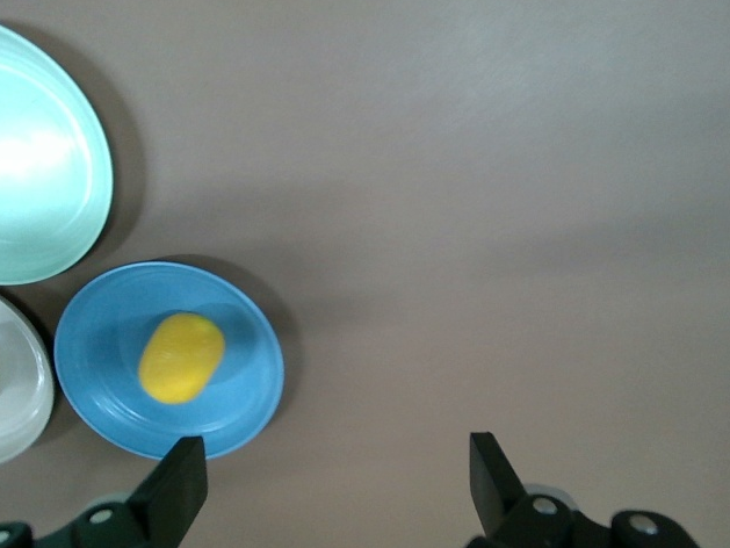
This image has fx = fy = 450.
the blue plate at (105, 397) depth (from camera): 42 cm
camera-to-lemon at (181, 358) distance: 36 cm
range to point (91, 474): 46 cm
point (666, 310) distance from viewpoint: 41 cm
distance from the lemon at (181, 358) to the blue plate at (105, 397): 13 cm
